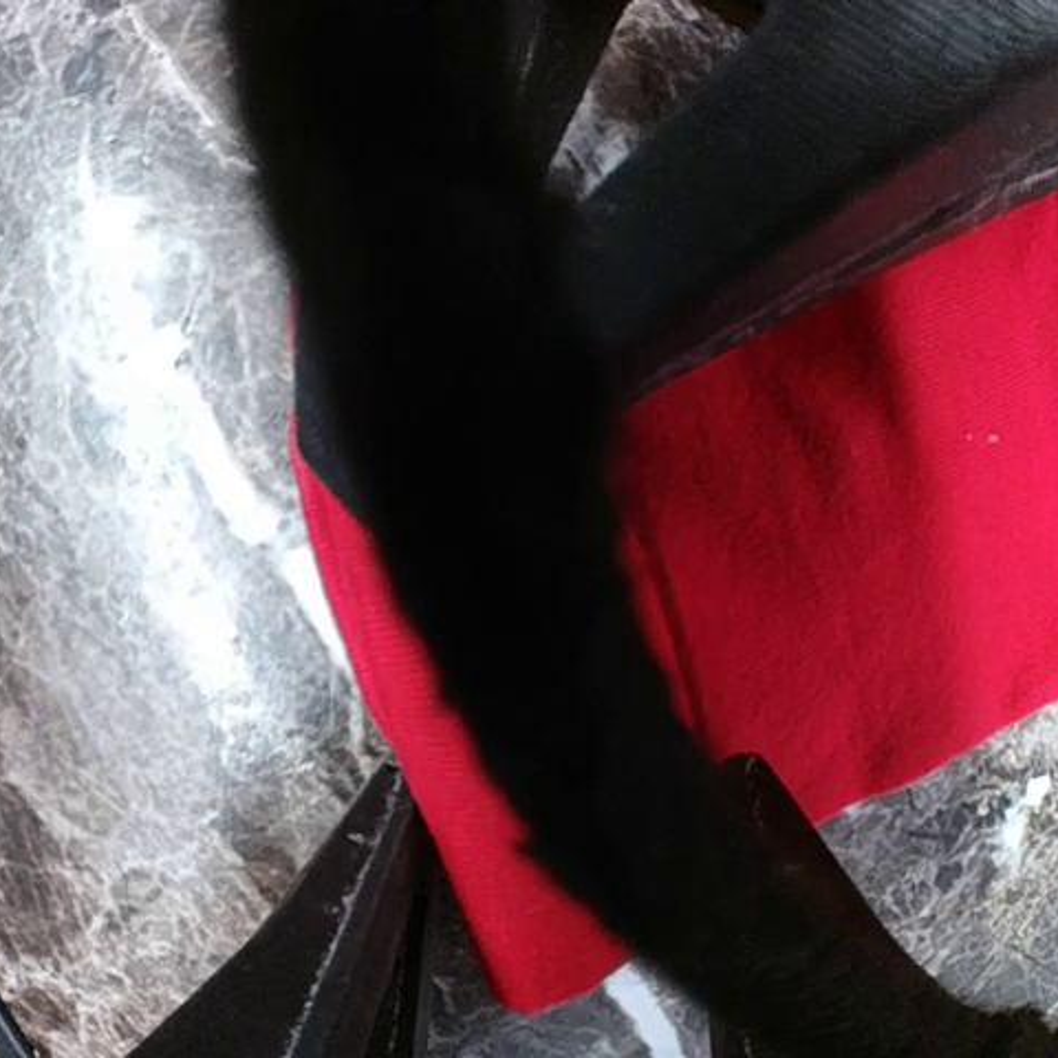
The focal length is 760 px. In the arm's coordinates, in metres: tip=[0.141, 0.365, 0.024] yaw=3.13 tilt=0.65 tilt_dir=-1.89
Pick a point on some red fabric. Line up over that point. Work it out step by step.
Red fabric: pixel (898, 512)
Where the gripper would land: (567, 789)
Offset right in the image ≈ 0.046 m
Offset up in the image ≈ 0.033 m
Image right, in the arm's axes = (cos(yaw), sin(yaw)) = (cos(3.13), sin(3.13)) = (-1.000, 0.012)
Image up, in the arm's axes = (-sin(yaw), cos(yaw)) = (-0.012, -1.000)
Move = offset right × image right + offset up × image up = 0.046 × (-1.000, 0.012) + 0.033 × (-0.012, -1.000) = (-0.046, -0.032) m
Goal = tip + move = (0.141, 0.365) + (-0.046, -0.032) = (0.095, 0.333) m
Distance to move = √((-0.046)² + (-0.032)²) = 0.056 m
Lined up before the move (within 0.02 m)? 0.056 ≥ 0.02, so no
